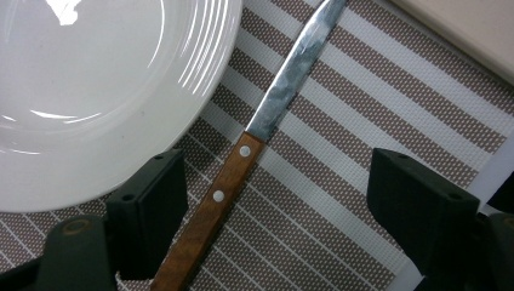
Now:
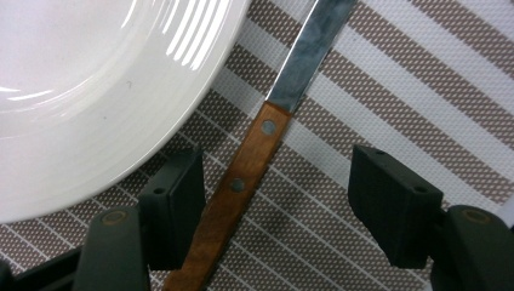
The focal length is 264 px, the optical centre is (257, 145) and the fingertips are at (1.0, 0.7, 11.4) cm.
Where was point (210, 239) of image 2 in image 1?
[194, 240]
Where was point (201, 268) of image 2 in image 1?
[185, 265]
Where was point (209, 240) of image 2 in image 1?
[193, 241]
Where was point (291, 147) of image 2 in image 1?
[265, 168]
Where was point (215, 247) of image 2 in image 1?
[197, 248]
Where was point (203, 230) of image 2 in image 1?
[189, 233]
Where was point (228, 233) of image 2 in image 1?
[209, 236]
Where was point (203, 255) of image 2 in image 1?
[187, 254]
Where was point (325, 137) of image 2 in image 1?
[292, 161]
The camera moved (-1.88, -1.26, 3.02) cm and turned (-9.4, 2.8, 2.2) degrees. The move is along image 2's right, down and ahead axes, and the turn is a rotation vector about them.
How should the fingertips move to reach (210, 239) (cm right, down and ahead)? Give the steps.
Match in image 1: (194, 240)
Lens distortion: small
With the camera's turn undone = (194, 240) rotated by (9.4, -2.8, -2.2) degrees = (186, 197)
Shift in y = 197 - 239 = -42 px
Pixels from centre = 197 - 145 = 52 px
Depth = (focal length * move down - pixels from centre * move ahead) / shift = (264 * (-1.26) - 52 * 3.02) / (-42) = (-332.64 - 157.04) / (-42) = -489.68 / (-42) = 11.7 cm
Right of the camera = (x - centre x) * depth / focal length = (210 - 257) * 11.7 / 264 = -2.1 cm
Down from the camera = (y - centre y) * depth / focal length = (239 - 145) * 11.7 / 264 = 4.2 cm
Offset = (right, down, depth) - fingertips = (-2.1, 4.2, 11.7) - (1.0, 0.7, 11.4) = (-3.1, 3.5, 0.3) cm
Would the fingertips close on that exact spot? no
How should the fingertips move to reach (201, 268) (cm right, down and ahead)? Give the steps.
Match in image 1: (185, 265)
Lens distortion: small
With the camera's turn undone = (185, 265) rotated by (9.4, -2.8, -2.2) degrees = (179, 220)
Shift in y = 220 - 268 = -48 px
Pixels from centre = 220 - 145 = 75 px
Depth = (focal length * move down - pixels from centre * move ahead) / shift = (264 * (-1.26) - 75 * 3.02) / (-48) = (-332.64 - 226.5) / (-48) = -559.14 / (-48) = 11.6 cm
Right of the camera = (x - centre x) * depth / focal length = (201 - 257) * 11.6 / 264 = -2.5 cm
Down from the camera = (y - centre y) * depth / focal length = (268 - 145) * 11.6 / 264 = 5.4 cm
Offset = (right, down, depth) - fingertips = (-2.5, 5.4, 11.6) - (1.0, 0.7, 11.4) = (-3.5, 4.7, 0.2) cm
Would the fingertips close on that exact spot? no
